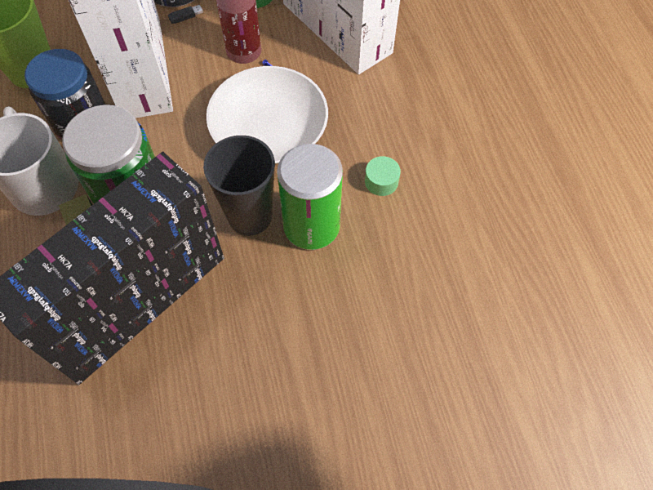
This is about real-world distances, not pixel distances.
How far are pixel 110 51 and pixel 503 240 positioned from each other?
0.49m

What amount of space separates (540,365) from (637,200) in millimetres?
249

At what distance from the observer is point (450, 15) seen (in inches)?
35.83

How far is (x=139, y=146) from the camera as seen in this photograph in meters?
0.68

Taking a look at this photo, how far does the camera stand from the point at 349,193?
0.78 meters

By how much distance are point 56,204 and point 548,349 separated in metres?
0.58

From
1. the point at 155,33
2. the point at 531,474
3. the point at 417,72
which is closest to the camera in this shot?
the point at 531,474

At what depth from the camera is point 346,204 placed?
2.534 feet

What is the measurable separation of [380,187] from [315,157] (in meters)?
0.13

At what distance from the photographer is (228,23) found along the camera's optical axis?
31.79 inches

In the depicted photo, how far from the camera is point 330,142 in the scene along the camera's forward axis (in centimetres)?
81.2

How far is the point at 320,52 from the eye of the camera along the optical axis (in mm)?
878

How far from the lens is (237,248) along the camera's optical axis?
74.6cm

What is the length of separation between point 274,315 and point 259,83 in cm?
31.1

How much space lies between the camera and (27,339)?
54.9 cm

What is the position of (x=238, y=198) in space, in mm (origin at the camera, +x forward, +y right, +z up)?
(658, -89, 47)

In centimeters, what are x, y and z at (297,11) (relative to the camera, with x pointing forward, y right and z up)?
(89.7, -4.0, 32.2)

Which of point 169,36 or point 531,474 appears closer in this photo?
point 531,474

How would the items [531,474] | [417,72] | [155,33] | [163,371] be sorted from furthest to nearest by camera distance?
[417,72]
[155,33]
[163,371]
[531,474]

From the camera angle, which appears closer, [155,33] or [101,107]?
[101,107]

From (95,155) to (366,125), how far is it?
0.34 m

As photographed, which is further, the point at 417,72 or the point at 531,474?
the point at 417,72

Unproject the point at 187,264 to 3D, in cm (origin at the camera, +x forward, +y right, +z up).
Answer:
(67.9, -14.6, -2.0)
